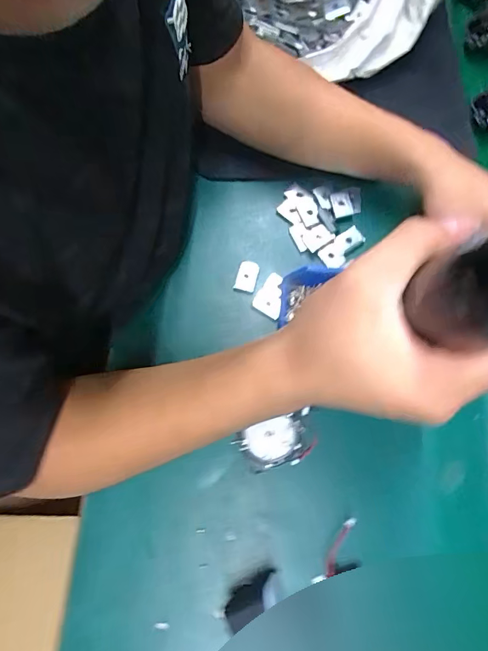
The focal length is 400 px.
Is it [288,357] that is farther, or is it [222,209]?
[222,209]

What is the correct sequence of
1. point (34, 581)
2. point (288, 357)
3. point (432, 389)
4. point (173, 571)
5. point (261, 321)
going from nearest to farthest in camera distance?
point (432, 389), point (288, 357), point (173, 571), point (261, 321), point (34, 581)

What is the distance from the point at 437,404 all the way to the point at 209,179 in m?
0.348

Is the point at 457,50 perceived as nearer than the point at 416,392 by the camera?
No

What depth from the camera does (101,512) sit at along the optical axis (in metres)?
0.333

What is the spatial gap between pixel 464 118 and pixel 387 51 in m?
0.113

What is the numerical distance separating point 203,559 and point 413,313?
0.266 m

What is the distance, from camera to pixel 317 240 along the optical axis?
0.401 meters

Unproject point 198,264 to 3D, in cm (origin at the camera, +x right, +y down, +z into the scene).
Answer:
(-4.6, -6.2, 40.6)

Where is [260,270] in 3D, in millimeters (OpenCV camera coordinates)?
(16, -55, 402)

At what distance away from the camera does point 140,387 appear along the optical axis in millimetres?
253

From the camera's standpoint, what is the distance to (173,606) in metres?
0.314

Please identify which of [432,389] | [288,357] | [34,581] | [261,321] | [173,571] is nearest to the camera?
[432,389]

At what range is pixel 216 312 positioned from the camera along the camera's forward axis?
395 mm

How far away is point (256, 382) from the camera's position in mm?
215

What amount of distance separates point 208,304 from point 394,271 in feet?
0.806

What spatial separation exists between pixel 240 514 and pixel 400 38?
504 mm

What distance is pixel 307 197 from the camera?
420 millimetres

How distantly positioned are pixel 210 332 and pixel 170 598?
22.1cm

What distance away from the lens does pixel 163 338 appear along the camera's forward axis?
38.2 cm

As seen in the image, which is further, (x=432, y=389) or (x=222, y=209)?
(x=222, y=209)

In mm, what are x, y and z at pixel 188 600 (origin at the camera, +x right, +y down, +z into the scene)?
(-44, 215, 315)

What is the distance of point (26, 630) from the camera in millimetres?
453
